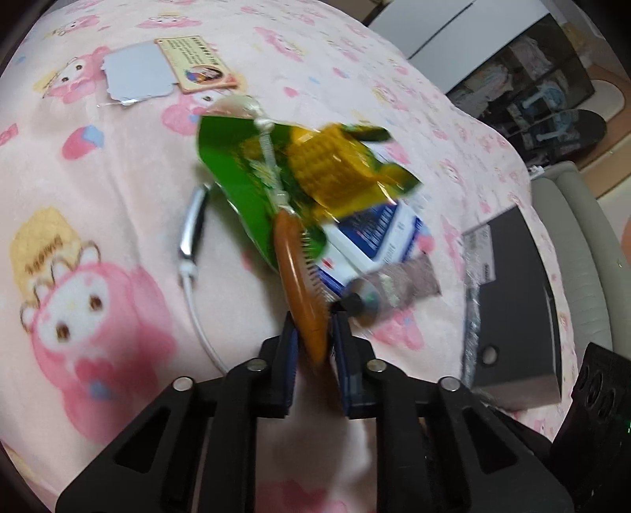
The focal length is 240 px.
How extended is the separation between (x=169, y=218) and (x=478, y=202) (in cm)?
50.5

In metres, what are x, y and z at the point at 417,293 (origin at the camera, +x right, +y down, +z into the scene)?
(0.081, 0.028, 0.173)

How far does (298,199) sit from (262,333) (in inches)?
2.95

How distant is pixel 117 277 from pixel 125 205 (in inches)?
1.55

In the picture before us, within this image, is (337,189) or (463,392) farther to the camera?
(337,189)

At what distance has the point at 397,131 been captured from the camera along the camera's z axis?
0.998ft

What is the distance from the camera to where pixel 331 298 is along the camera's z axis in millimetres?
139

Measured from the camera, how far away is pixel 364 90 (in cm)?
31.8

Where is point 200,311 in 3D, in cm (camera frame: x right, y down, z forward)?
(-5.1, 2.5, 10.0)

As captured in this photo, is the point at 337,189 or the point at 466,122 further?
the point at 466,122

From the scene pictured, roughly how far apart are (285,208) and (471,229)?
1.012ft

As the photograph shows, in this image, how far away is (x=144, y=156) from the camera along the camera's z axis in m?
0.104

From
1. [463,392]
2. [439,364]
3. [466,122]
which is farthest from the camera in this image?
[466,122]

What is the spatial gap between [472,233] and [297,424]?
328 mm

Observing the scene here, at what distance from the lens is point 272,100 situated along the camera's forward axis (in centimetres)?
17.5

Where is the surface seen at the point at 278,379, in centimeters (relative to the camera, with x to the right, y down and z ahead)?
(-1.1, 4.0, 7.3)

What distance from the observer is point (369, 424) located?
11.9cm

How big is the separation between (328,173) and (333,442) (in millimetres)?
148

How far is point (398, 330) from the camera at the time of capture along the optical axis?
0.159 meters

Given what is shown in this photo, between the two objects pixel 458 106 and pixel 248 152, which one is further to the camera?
pixel 458 106

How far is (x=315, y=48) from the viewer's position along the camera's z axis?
306mm

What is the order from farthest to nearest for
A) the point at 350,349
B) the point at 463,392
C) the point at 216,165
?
the point at 216,165
the point at 350,349
the point at 463,392

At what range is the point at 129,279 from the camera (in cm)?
8.3
